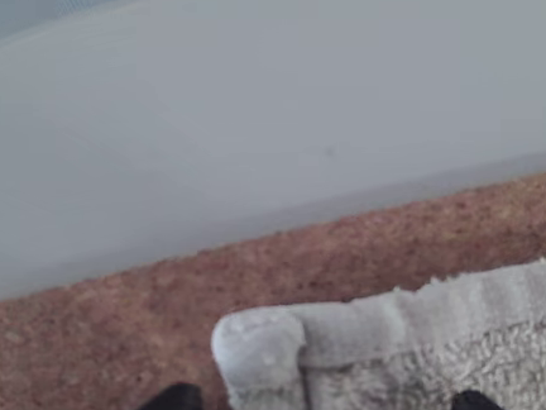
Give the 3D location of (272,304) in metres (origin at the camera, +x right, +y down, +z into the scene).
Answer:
(0.000, 0.015, 0.107)

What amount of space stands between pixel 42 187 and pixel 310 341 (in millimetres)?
51

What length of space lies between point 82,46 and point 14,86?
14 millimetres

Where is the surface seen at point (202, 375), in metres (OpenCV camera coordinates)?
(-0.011, 0.026, 0.105)

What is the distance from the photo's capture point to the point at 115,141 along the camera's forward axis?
4.45 inches

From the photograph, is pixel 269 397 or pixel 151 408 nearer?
pixel 151 408

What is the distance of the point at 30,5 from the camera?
11.6cm

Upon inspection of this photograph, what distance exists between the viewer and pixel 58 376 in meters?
0.105

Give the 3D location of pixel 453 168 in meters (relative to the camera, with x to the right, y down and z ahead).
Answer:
(0.029, -0.006, 0.112)

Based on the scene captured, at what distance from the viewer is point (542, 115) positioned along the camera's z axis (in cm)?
11.3

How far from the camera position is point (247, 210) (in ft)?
0.364

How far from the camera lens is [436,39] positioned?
0.379 ft

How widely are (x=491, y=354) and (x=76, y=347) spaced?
67mm

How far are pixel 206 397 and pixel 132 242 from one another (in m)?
0.027

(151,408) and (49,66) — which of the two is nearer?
(151,408)

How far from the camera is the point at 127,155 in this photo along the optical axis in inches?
4.43

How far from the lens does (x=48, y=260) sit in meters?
0.110

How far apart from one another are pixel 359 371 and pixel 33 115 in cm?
7.0

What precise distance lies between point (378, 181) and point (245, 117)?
0.079ft

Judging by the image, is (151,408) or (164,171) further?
(164,171)

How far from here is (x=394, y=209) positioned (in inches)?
4.32
